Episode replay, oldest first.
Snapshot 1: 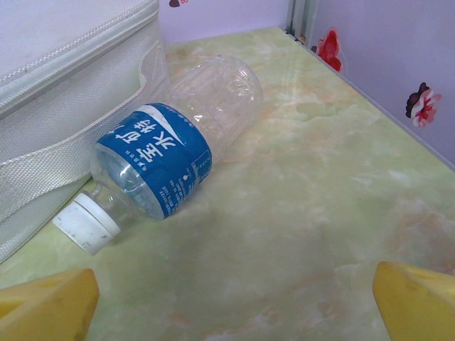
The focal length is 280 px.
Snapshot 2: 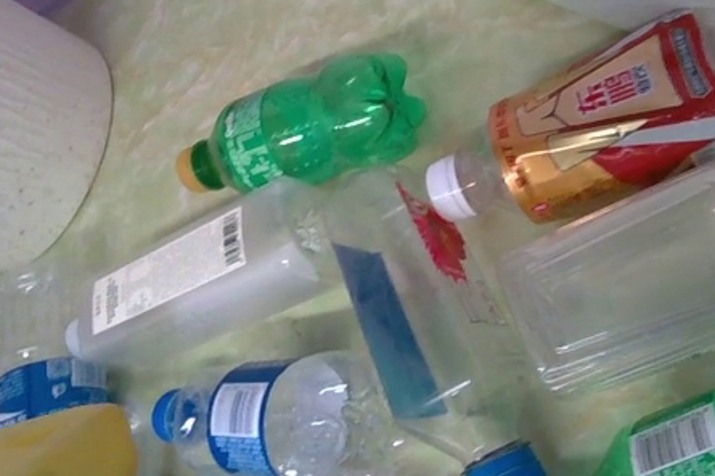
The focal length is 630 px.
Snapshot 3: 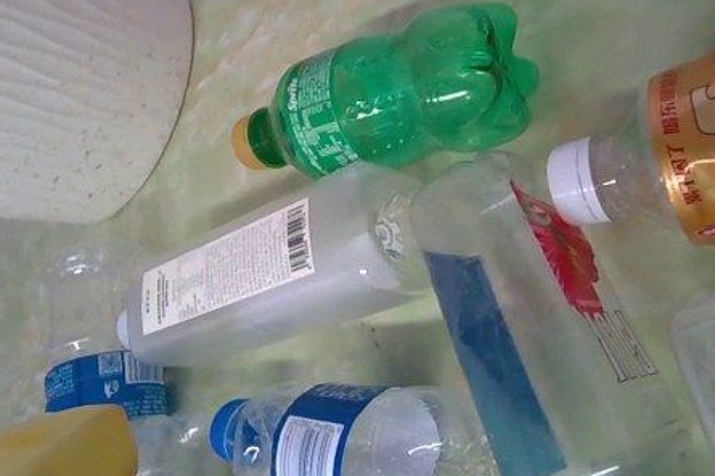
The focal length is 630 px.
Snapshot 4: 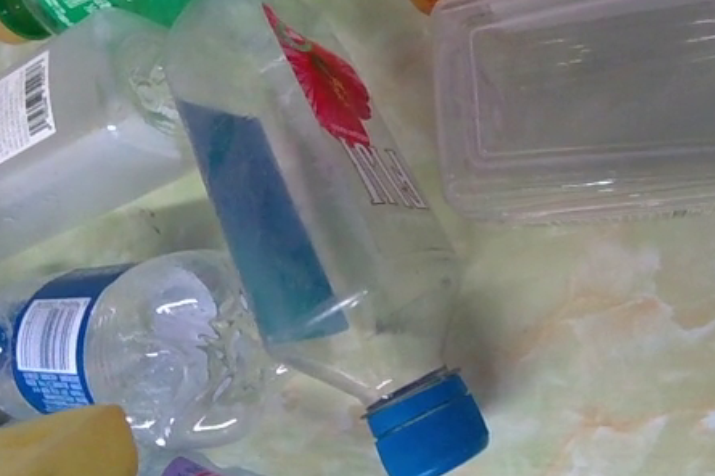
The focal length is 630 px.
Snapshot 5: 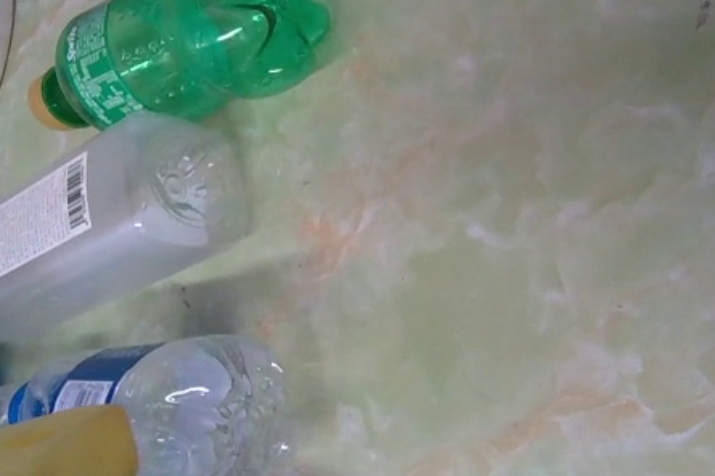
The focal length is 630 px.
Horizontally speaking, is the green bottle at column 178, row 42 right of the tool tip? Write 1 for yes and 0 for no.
0
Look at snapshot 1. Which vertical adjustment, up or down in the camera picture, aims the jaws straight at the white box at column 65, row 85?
up
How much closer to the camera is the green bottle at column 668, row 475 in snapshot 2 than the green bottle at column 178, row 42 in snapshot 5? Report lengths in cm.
4.1 cm
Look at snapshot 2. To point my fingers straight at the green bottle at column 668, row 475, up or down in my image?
down
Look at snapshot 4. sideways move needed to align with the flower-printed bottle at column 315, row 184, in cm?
3.4 cm to the left
